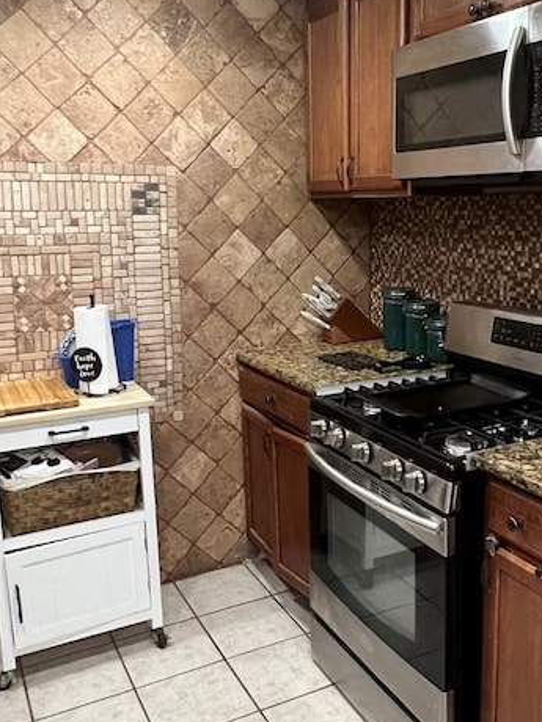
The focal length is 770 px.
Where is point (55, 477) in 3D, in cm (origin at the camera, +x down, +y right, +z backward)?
(37, -67, -253)

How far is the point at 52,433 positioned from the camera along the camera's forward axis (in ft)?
8.21

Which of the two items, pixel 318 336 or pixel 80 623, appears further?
pixel 318 336

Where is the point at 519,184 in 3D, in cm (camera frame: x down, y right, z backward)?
(-46, 64, -191)

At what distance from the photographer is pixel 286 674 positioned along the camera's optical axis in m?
2.57

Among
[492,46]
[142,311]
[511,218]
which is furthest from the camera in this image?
[142,311]

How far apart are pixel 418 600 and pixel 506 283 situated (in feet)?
3.73

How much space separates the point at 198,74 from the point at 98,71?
1.20 feet

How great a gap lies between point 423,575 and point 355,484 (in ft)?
1.12

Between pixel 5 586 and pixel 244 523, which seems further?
pixel 244 523

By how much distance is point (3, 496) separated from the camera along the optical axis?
249 cm

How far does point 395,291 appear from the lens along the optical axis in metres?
2.98

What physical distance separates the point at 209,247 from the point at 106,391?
0.72m

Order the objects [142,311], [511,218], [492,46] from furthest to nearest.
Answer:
[142,311], [511,218], [492,46]

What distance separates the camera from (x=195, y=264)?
9.89ft

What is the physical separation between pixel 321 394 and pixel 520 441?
0.73 metres

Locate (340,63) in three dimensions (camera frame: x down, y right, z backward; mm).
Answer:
(-1086, 253, -2728)

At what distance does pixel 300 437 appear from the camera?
2653mm

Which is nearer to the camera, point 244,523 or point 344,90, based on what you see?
point 344,90

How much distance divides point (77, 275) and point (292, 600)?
1478 millimetres

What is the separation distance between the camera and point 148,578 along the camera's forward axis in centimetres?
272

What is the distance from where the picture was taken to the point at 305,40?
9.80 ft

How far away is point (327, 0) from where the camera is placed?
2.78 m
